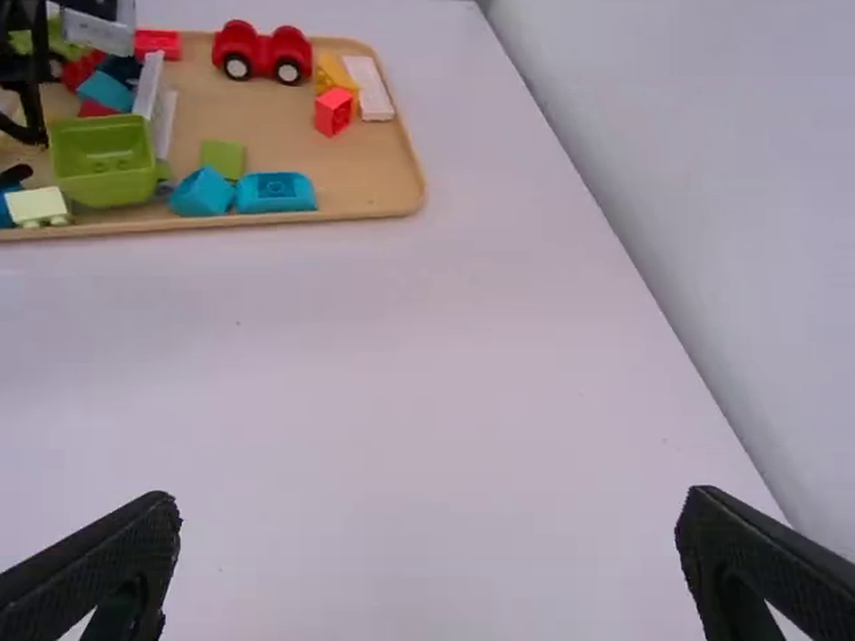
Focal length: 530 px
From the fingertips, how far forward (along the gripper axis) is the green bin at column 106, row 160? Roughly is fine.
About 346 mm, forward only.
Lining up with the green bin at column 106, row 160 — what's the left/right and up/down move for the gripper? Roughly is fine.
Translate 252 mm left and 13 mm up.
